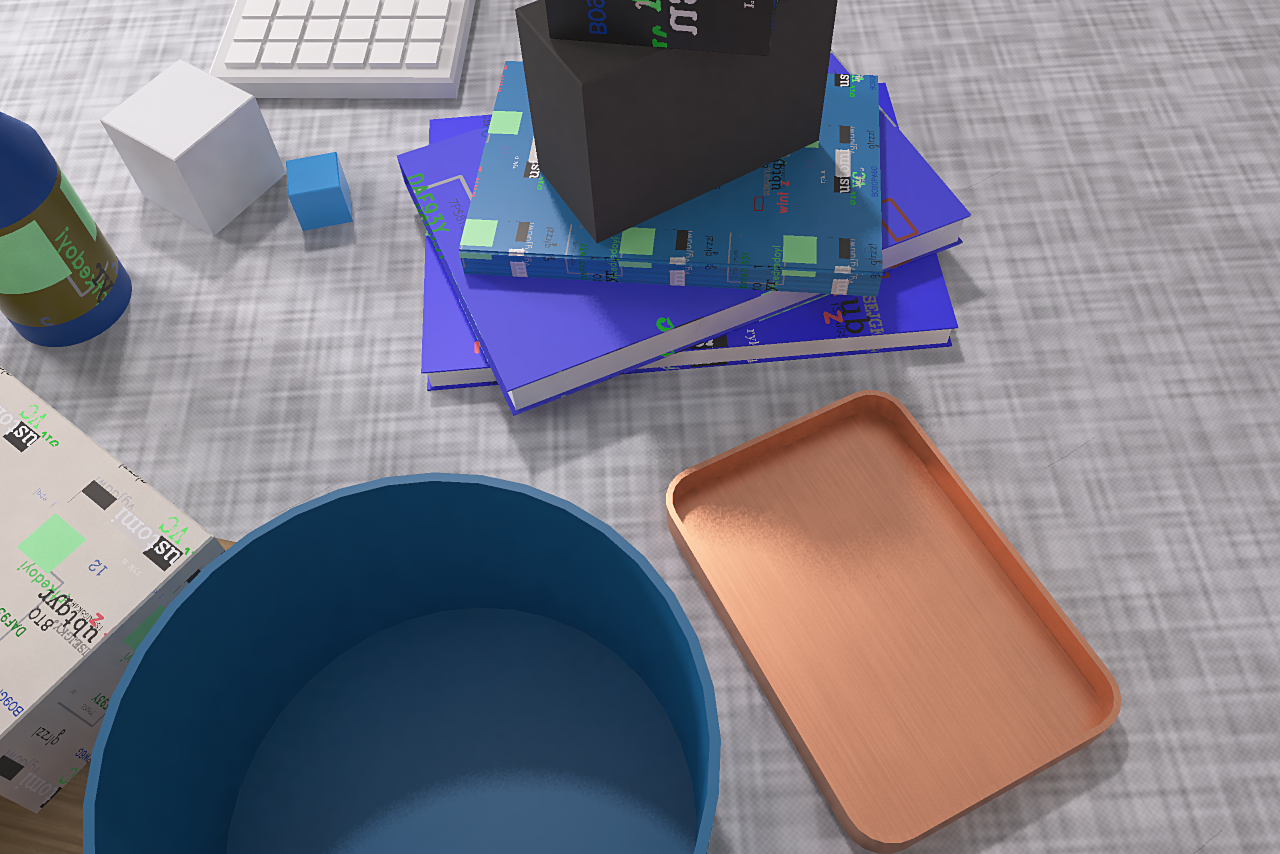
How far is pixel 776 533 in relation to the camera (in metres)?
0.433

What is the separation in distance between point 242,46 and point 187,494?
0.858 feet

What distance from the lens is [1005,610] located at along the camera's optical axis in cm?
41.3

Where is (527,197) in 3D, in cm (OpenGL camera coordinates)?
(-4.8, 9.8, -47.5)

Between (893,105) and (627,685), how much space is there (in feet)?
1.097

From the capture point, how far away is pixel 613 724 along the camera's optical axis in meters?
0.392

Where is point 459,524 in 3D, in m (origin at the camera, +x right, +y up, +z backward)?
(-0.059, -0.032, -0.365)

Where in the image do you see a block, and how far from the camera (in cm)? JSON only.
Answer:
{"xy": [318, 191], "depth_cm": 51.4}

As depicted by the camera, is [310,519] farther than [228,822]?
No

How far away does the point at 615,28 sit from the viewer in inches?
15.55

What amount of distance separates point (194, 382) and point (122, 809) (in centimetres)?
22.5

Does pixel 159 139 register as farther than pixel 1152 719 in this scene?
Yes

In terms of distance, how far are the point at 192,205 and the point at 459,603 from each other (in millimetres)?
244

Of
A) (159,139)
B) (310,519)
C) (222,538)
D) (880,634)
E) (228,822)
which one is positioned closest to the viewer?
(310,519)

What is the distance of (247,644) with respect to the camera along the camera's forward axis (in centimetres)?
36.1

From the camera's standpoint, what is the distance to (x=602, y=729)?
391 mm

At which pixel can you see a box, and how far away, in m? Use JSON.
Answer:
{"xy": [668, 113], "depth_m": 0.424}

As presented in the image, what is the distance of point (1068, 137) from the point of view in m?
0.549

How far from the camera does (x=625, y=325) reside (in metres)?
0.454
